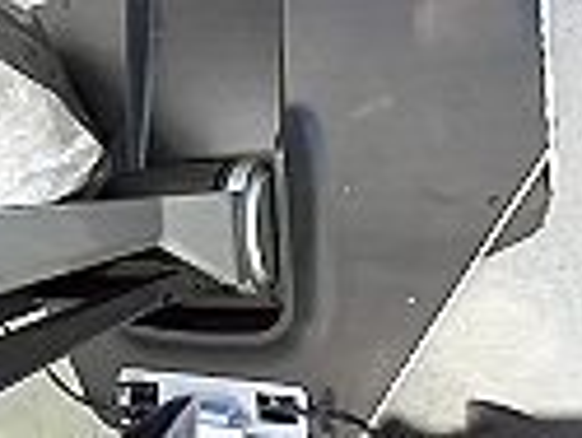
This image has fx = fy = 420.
Measured from the camera, the closer of the spot at pixel (221, 202) and the spot at pixel (188, 30) is the spot at pixel (221, 202).
The spot at pixel (304, 72) has a depth from the camera of 39.4 centimetres.
Of the spot at pixel (123, 337) and the spot at pixel (374, 281), the camera is closer to the spot at pixel (374, 281).
